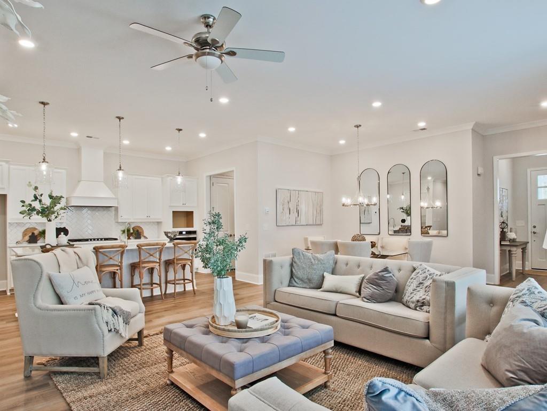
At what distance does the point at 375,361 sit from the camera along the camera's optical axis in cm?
302

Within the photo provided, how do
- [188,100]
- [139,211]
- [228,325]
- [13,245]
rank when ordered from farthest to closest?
[139,211]
[13,245]
[188,100]
[228,325]

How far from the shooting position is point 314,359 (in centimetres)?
308

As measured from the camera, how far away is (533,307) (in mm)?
1836

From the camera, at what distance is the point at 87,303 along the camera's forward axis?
3.10 metres

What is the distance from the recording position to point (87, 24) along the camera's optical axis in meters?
2.84

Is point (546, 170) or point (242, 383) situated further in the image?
point (546, 170)

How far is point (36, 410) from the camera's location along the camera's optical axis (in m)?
2.34

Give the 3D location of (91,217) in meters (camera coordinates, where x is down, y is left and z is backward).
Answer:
(0.25, 3.93, -7.41)

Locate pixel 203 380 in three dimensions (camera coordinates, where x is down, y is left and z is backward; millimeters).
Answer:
(1284, 513, -2527)

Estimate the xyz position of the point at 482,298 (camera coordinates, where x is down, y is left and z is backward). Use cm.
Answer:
(63, -141, -232)

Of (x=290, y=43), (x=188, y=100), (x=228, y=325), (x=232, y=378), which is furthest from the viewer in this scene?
(x=188, y=100)

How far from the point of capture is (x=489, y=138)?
639cm

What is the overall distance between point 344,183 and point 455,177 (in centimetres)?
245

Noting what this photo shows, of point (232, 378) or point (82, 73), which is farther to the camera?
point (82, 73)

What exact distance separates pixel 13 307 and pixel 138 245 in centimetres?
196

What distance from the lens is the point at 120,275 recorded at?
17.4 ft

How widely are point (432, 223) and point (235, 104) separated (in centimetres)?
429

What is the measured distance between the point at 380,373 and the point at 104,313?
7.59 ft

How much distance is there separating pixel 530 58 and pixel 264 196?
4.51 metres

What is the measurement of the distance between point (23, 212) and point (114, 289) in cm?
267

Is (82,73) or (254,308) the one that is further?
(82,73)

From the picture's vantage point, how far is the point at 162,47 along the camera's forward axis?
325 cm
